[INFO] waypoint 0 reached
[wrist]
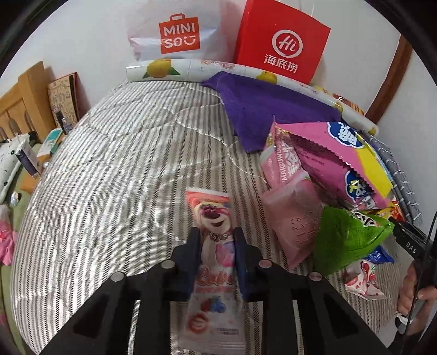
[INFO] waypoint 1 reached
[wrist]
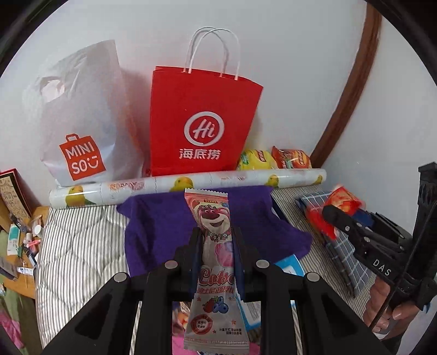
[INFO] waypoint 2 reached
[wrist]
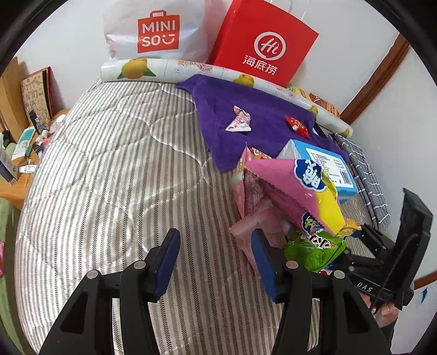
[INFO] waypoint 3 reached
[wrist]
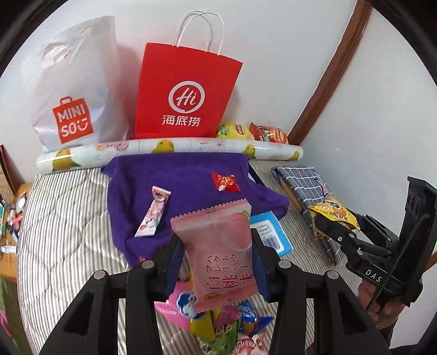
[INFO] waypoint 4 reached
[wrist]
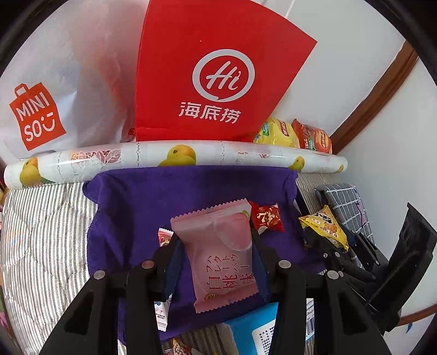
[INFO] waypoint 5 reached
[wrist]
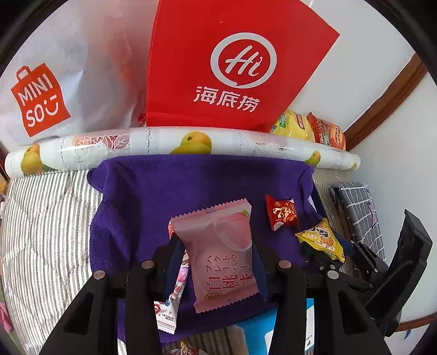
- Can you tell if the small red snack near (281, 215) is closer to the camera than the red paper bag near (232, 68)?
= no
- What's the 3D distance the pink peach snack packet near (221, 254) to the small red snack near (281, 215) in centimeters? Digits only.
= 15
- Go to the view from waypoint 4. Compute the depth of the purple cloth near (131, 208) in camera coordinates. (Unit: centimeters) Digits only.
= 21
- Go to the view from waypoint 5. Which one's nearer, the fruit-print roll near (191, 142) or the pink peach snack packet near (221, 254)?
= pink peach snack packet
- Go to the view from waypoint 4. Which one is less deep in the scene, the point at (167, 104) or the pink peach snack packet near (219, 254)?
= pink peach snack packet near (219, 254)
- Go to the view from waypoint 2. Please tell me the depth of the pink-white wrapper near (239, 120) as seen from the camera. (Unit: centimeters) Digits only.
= 25
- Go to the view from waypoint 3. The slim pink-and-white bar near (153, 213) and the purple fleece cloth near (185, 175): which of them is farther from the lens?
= purple fleece cloth
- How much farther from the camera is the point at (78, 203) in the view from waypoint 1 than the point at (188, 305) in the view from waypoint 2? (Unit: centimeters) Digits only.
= 15
